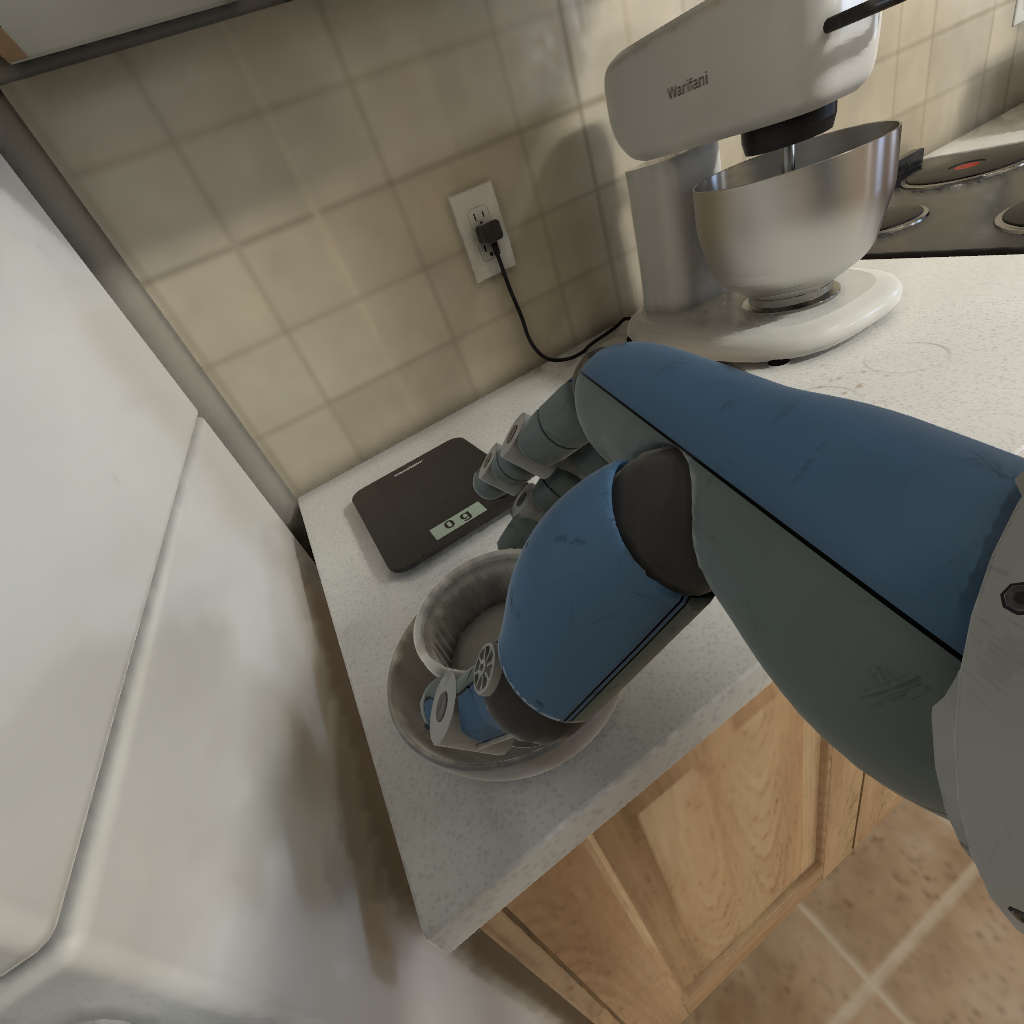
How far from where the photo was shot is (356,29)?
22.26 inches

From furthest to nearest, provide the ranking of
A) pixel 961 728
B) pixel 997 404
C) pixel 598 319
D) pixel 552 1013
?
pixel 598 319 > pixel 552 1013 > pixel 997 404 > pixel 961 728

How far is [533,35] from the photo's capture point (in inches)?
25.56

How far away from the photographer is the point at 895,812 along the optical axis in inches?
36.73

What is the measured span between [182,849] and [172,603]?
0.138 meters

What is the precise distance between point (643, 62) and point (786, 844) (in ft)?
3.141

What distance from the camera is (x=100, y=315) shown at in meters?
0.459

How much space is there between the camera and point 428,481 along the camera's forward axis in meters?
0.597

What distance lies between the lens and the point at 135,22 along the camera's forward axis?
18.69 inches

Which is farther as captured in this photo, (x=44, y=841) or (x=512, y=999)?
(x=512, y=999)

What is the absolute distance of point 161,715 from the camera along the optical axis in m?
0.208

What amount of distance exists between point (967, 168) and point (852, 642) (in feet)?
4.256

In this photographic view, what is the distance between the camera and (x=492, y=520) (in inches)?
20.35

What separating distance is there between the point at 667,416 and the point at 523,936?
1.428ft

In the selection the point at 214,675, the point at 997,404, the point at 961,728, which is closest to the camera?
the point at 961,728

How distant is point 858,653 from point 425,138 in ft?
2.556

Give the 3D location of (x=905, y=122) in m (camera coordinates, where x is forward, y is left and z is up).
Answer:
(1.018, -0.822, 0.814)

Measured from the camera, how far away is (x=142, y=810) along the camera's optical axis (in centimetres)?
16.9

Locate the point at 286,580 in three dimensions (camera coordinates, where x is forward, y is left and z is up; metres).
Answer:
(0.534, 0.247, -0.075)

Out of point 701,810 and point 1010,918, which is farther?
point 701,810

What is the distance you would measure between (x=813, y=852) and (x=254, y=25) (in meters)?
1.269

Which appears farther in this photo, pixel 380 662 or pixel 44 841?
pixel 380 662

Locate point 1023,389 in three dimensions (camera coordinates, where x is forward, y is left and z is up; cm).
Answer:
(40.8, -42.9, 10.3)
